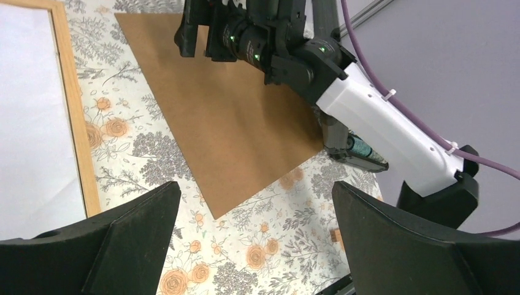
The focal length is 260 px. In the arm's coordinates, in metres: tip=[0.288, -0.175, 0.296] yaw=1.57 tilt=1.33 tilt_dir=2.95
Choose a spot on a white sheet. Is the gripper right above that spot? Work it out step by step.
White sheet: at (40, 190)
Going straight down, the gripper lands at: (132, 228)
Gap right in the image ≈ -0.109 m
Gap up in the image ≈ 0.036 m
Image right, in the arm's axes = (cos(yaw), sin(yaw)) = (cos(1.57), sin(1.57)) = (0.001, 1.000)
Image up, in the arm's axes = (-sin(yaw), cos(yaw)) = (-1.000, 0.001)
Move = gap right · image right + gap up · image up = -0.109 · (0.001, 1.000) + 0.036 · (-1.000, 0.001) = (-0.036, -0.109) m
Target = tip + move = (0.288, -0.175) + (-0.036, -0.109) = (0.252, -0.284) m
Length of the move = √((-0.036)² + (-0.109)²) = 0.115 m
Lined up (within 0.02 m)? 0.115 ≥ 0.02, so no
